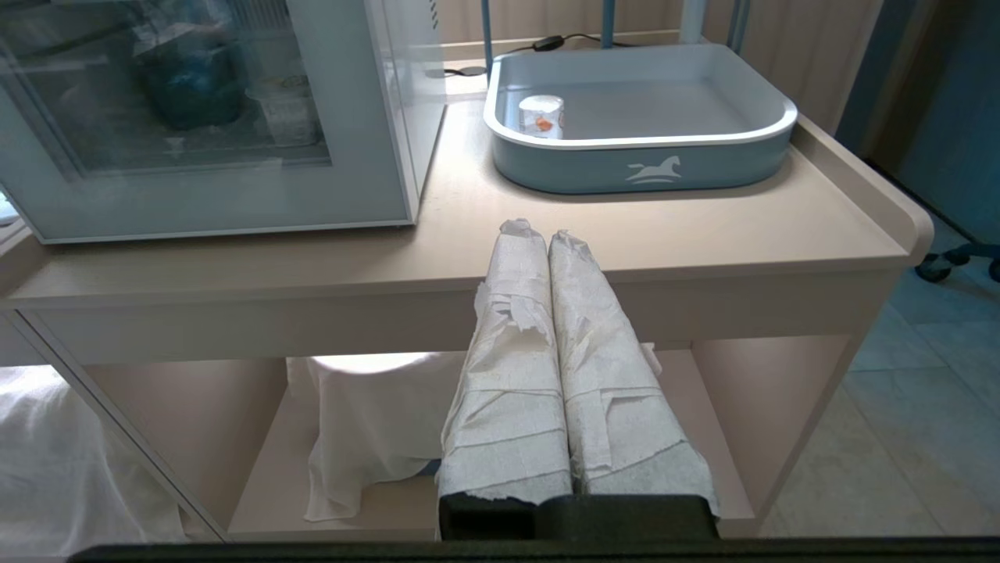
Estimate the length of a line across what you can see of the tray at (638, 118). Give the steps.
Physical size ~ 32.9 cm
Edges: (488, 126), (797, 111)
Apparent size = sqrt((797 - 488)**2 + (126 - 111)**2) = 309 px
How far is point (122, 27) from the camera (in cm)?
39.2
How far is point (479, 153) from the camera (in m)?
0.637
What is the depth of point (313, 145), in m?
0.448
